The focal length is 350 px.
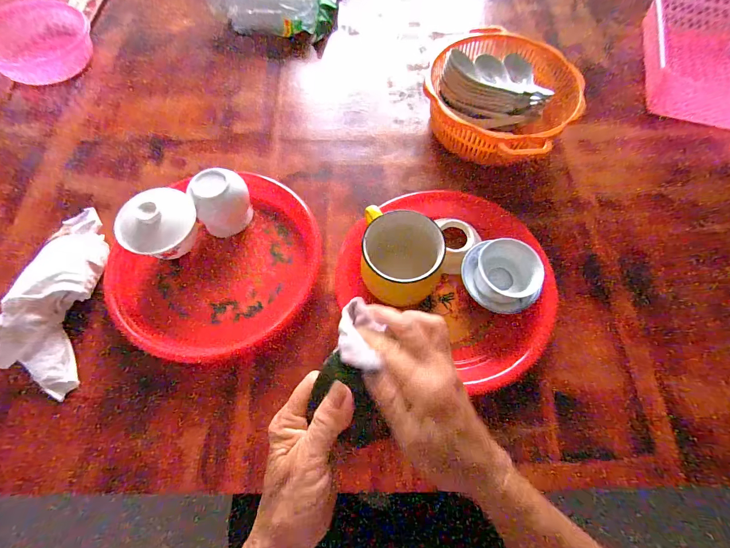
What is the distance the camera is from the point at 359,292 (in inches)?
16.84

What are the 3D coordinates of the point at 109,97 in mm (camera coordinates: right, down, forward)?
(-421, -292, 579)

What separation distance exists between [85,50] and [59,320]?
0.507 meters

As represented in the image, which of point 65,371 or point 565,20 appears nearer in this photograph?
point 65,371

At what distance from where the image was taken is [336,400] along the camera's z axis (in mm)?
241

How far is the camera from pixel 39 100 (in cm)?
57.0

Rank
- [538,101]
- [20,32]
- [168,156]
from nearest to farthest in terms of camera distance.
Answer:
[538,101] < [168,156] < [20,32]

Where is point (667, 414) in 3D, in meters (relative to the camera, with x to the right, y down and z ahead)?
(0.297, 0.138, 0.344)

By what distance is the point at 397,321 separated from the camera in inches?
10.24

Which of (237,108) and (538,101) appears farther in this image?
(237,108)

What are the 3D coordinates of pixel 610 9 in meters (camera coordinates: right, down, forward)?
(0.468, -0.504, 0.668)

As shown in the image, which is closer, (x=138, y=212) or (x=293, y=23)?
(x=138, y=212)

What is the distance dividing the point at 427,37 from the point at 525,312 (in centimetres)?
55.5

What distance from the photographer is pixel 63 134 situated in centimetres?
53.9

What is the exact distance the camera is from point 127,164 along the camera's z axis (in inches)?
20.51

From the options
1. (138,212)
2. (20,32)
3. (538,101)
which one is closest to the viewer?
(138,212)

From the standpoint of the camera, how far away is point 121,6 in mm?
672

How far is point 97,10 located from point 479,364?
3.006 ft

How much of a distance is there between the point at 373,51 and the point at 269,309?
51.8 cm

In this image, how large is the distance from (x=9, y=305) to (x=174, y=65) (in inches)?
17.90

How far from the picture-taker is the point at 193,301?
1.418ft

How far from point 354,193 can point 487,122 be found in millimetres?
211

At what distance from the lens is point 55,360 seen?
39.7 cm
